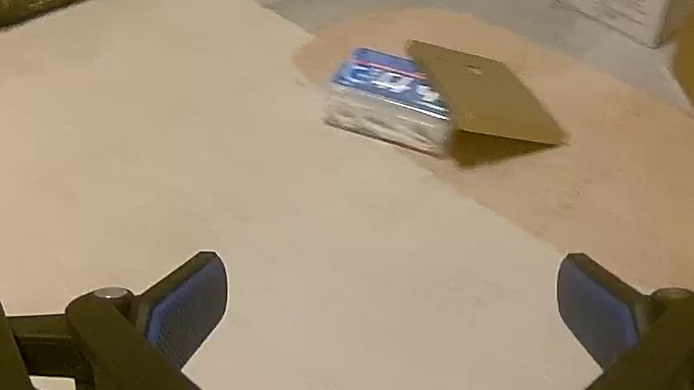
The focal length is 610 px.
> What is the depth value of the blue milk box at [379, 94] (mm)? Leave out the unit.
367
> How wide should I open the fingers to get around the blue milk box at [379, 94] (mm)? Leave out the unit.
74
